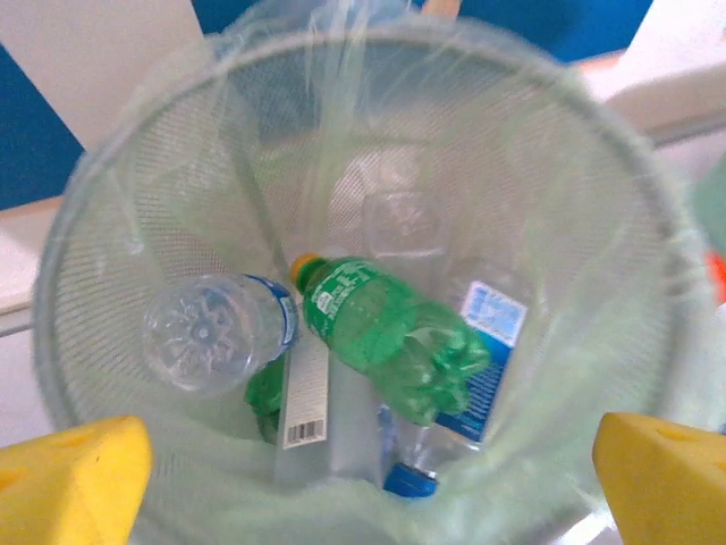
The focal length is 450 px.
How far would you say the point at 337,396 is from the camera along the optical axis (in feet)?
0.928

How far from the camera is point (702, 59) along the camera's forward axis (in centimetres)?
51.9

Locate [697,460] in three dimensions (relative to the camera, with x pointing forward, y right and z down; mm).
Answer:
(69, 52, 29)

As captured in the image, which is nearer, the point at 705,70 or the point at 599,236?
the point at 599,236

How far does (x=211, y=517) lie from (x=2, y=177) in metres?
0.357

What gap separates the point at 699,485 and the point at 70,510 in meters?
0.097

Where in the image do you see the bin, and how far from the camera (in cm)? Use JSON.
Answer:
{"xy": [125, 193], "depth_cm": 21.6}

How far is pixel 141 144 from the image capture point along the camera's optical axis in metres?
0.221

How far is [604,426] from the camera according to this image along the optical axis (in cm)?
9.0

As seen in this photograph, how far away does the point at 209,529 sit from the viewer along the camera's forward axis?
144 millimetres

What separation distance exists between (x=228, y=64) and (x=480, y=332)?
209 mm

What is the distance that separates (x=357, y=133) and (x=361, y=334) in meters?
0.134

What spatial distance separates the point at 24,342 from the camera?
1.544ft

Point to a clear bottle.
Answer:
[204,335]

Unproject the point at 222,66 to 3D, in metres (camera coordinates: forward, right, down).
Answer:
(0.234, -0.074, -0.108)

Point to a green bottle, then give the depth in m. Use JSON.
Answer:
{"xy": [393, 335], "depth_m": 0.234}

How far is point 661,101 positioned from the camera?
56.0cm

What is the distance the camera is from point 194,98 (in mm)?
235

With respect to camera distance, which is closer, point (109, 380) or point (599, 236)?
point (109, 380)

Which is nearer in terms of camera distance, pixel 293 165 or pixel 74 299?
pixel 74 299
